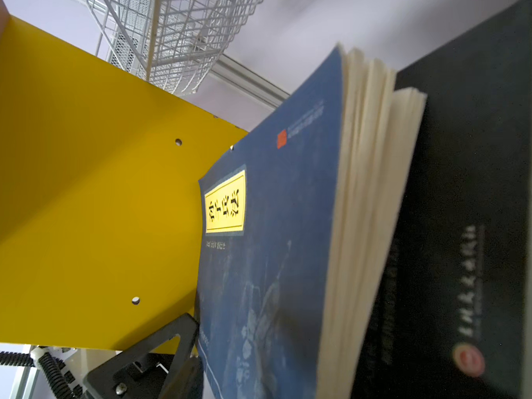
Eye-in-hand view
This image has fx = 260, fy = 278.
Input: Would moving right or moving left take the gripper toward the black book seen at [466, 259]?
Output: right
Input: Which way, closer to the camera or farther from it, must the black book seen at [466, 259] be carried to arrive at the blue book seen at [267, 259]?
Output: farther
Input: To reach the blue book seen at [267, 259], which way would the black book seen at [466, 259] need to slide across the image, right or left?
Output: left
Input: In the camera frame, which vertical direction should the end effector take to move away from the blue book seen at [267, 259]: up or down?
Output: down
